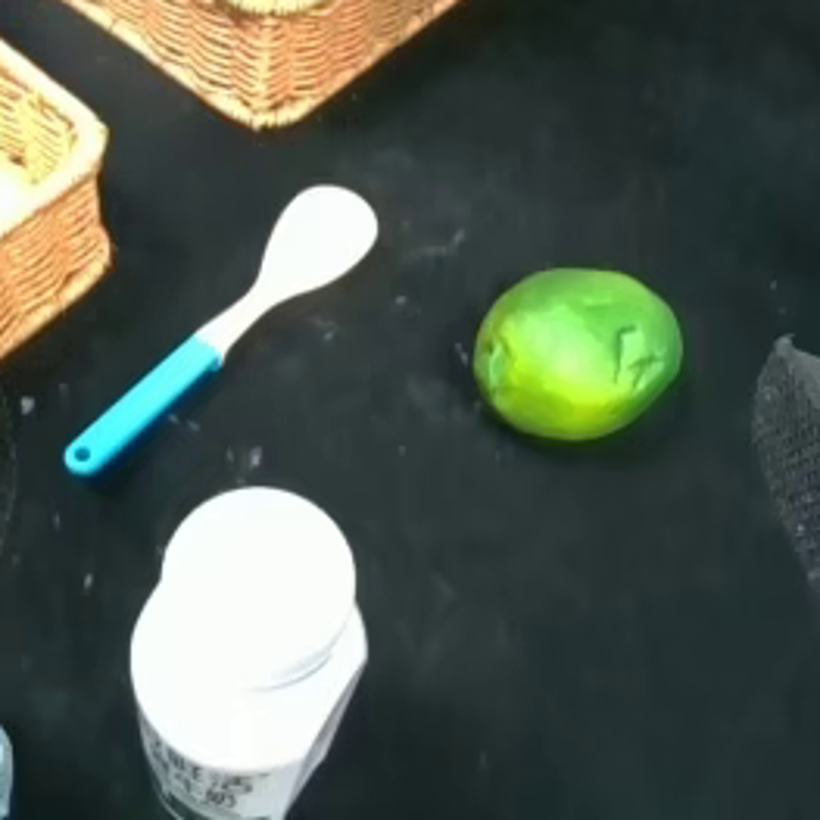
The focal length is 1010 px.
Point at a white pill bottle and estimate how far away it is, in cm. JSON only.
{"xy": [244, 650], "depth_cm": 20.3}
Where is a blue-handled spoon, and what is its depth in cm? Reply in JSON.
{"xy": [229, 325], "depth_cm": 41.3}
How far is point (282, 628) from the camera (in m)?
0.203
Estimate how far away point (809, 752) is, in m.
0.348
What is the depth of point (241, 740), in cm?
22.7
